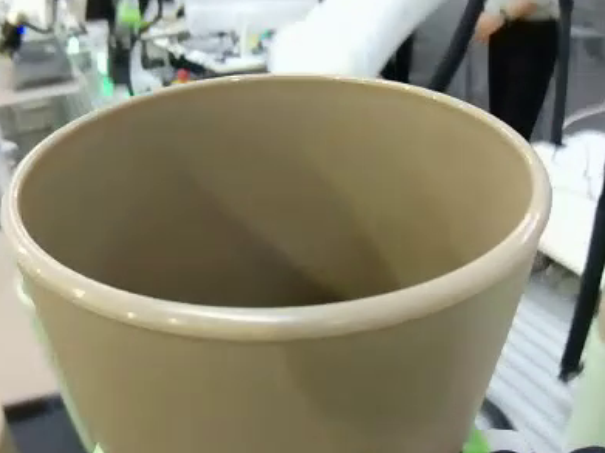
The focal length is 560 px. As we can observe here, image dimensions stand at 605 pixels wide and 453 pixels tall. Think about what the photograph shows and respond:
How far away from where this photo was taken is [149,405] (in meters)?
0.064

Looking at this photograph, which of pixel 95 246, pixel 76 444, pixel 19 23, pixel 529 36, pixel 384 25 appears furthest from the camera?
pixel 529 36

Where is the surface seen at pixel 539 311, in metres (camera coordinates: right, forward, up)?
(0.362, 0.806, -0.131)

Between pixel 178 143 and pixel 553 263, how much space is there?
3.066 feet

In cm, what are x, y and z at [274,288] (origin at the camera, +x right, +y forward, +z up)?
(-0.7, 14.0, -1.5)

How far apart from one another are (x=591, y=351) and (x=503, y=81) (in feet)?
6.546

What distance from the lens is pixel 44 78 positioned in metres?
1.854

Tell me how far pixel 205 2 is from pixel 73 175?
2.292 metres

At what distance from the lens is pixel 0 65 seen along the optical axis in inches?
81.07

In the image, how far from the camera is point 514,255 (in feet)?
0.214

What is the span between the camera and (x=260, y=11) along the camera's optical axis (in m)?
2.121

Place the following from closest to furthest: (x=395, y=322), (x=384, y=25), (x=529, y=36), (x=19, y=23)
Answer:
(x=395, y=322) → (x=384, y=25) → (x=19, y=23) → (x=529, y=36)

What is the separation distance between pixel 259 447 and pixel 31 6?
2.146m

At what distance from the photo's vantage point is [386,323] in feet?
0.185

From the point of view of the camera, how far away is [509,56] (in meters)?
2.197

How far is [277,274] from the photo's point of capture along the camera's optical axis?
0.451 ft

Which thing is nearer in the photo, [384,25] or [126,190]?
[126,190]

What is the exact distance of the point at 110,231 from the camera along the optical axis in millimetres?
106

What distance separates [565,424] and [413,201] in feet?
2.029

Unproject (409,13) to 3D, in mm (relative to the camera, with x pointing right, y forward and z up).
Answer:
(134, 651, 259)

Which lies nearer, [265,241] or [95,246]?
[95,246]

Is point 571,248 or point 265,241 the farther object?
point 571,248
